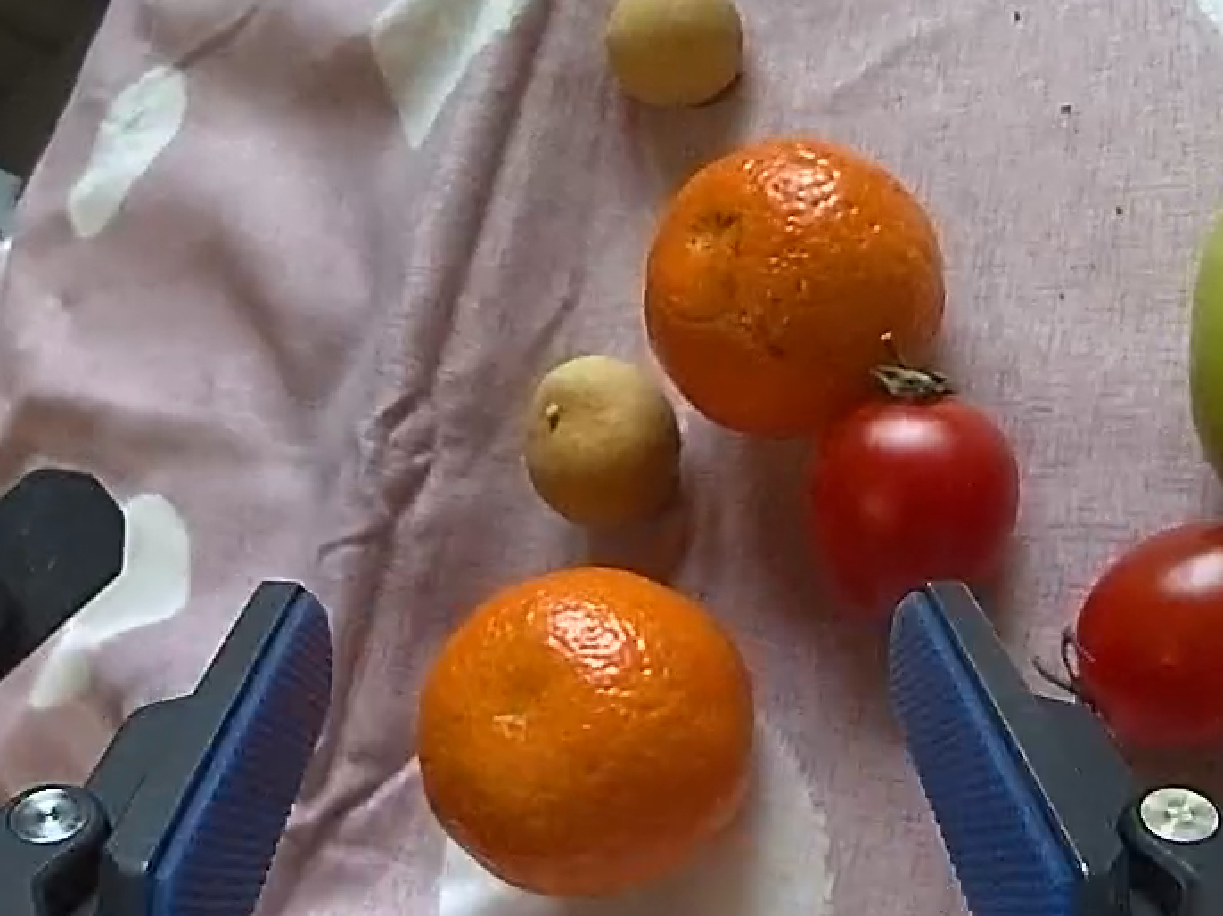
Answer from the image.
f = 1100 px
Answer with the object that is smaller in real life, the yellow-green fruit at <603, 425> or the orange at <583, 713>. the yellow-green fruit
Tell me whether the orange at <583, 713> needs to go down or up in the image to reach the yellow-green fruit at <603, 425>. up
